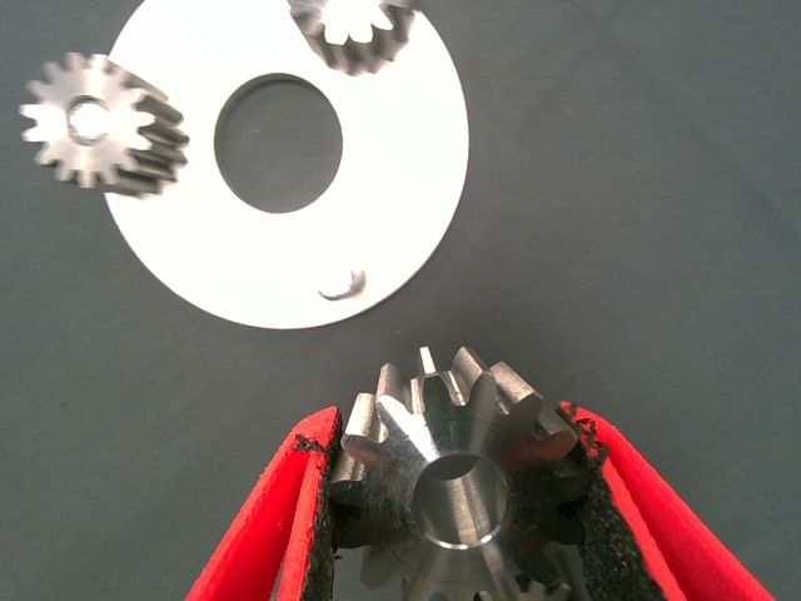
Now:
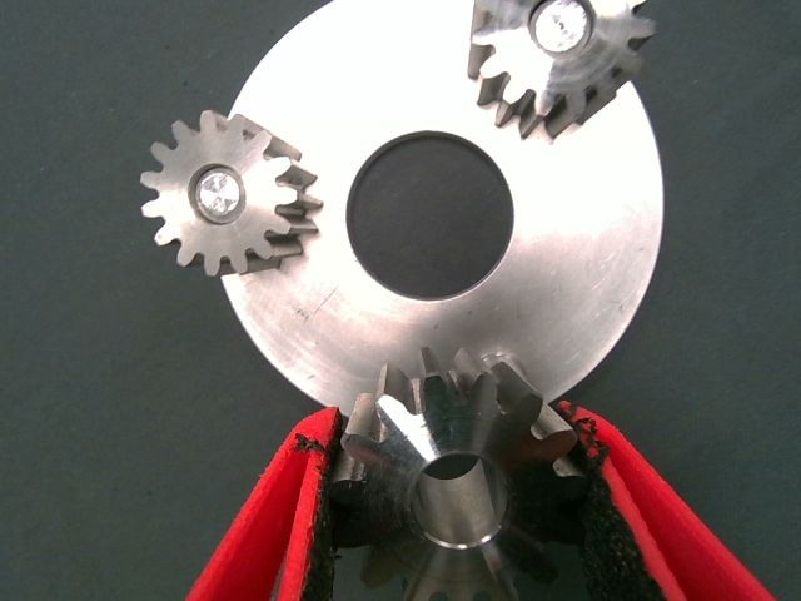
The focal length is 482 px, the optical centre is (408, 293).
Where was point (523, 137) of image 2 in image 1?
[350, 73]
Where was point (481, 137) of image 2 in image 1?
[315, 76]
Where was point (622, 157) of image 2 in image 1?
[429, 86]
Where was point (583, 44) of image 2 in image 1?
out of view
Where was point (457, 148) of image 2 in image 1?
[299, 89]
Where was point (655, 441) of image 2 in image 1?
[485, 327]
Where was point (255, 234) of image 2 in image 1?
[121, 151]
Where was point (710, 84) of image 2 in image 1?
[499, 27]
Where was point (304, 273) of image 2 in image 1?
[179, 196]
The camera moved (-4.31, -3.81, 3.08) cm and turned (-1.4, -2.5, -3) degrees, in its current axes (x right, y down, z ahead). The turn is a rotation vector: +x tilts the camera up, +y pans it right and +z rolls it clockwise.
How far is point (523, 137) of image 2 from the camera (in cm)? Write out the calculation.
Match in image 1: (350, 73)
Lens distortion: small
With the camera's turn undone = (350, 73) rotated by (1.4, 2.5, 3) degrees = (383, 57)
Parallax in x = 383 - 523 = -140 px
Pixels from centre = 383 - 408 = -25 px
Depth = (focal length * move right - pixels from centre * move ahead) / parallax = (482 * (-4.31) - (-25) * 3.08) / (-140) = (-2077.42 - (-77)) / (-140) = -2000.42 / (-140) = 14.3 cm
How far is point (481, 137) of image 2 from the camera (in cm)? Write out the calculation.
Match in image 1: (315, 76)
Lens distortion: small
With the camera's turn undone = (315, 76) rotated by (1.4, 2.5, 3) degrees = (348, 59)
Parallax in x = 348 - 481 = -133 px
Pixels from centre = 348 - 408 = -60 px
Depth = (focal length * move right - pixels from centre * move ahead) / parallax = (482 * (-4.31) - (-60) * 3.08) / (-133) = (-2077.42 - (-184.8)) / (-133) = -1892.62 / (-133) = 14.2 cm
